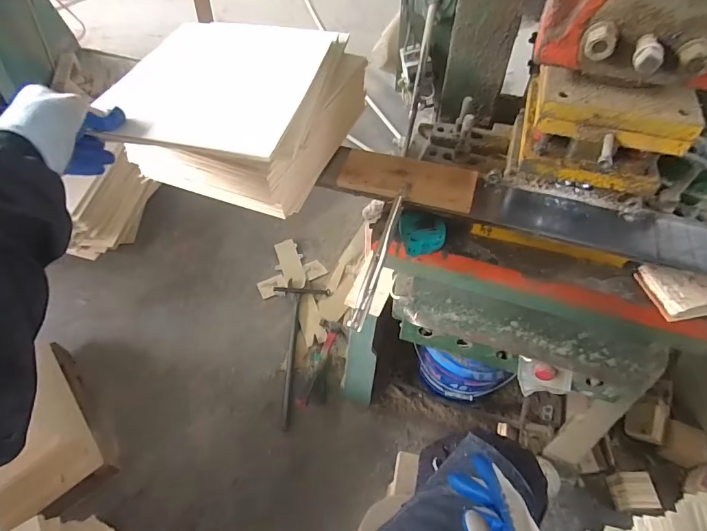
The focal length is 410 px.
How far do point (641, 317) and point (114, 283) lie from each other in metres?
1.736

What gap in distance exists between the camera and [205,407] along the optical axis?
4.310 ft

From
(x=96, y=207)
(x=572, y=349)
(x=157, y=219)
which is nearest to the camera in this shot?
(x=572, y=349)

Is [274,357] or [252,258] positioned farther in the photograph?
[252,258]

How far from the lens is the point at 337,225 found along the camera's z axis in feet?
6.045

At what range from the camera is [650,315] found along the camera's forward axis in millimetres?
582

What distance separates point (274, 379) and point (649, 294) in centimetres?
109.4

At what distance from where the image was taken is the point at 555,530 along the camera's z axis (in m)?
1.159

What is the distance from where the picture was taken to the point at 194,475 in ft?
3.911

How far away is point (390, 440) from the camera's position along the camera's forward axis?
126.3cm

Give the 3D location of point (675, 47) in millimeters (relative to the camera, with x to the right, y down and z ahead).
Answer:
(328, -221, 429)

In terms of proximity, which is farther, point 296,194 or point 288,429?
point 288,429

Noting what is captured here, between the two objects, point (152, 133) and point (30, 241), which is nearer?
point (30, 241)

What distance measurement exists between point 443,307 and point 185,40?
1.920 ft

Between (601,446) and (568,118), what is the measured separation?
114.3 centimetres

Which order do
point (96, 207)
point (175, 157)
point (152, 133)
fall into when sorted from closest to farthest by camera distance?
1. point (152, 133)
2. point (175, 157)
3. point (96, 207)

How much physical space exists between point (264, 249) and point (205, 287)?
0.279 meters

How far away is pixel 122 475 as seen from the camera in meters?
1.194

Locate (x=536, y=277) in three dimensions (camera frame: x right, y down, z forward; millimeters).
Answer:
(268, 18, 615)

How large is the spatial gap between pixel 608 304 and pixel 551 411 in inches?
32.31

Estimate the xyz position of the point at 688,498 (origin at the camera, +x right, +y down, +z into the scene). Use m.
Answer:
(0.637, 0.443, 0.801)

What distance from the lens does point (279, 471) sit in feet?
3.983

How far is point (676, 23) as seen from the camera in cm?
42.1
